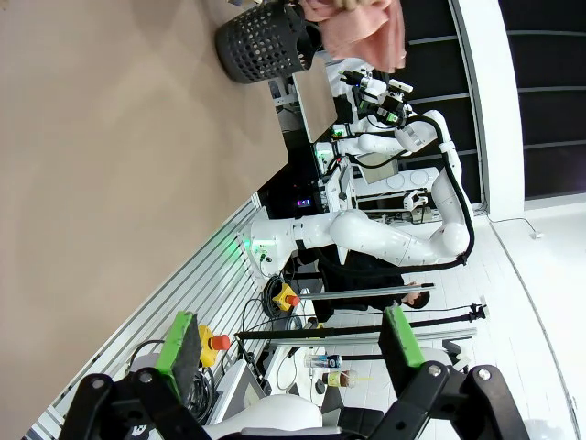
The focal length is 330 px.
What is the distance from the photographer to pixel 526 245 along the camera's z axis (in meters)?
3.18

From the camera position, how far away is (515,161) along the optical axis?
3726mm

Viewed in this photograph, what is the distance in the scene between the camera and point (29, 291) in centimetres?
29.6

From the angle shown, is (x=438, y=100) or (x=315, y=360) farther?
(x=438, y=100)

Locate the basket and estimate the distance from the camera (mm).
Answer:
(260,42), 759 mm

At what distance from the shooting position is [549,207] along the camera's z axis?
362.4 centimetres

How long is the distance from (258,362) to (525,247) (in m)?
3.50

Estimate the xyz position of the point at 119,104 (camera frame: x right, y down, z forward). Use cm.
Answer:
(-27.9, -19.6, 46.3)

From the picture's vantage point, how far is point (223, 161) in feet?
2.52

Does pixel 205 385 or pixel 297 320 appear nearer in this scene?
pixel 205 385

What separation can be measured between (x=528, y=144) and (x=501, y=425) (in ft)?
16.10

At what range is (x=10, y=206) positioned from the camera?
28.3cm

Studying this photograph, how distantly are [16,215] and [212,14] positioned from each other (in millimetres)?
751

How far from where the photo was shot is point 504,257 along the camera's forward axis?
319.3 centimetres

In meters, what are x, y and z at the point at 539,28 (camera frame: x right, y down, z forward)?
(3.246, -2.575, 2.890)

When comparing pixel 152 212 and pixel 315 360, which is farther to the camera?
pixel 315 360

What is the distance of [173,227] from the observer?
572 millimetres

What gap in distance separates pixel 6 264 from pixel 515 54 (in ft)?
16.03

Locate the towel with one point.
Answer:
(367,27)
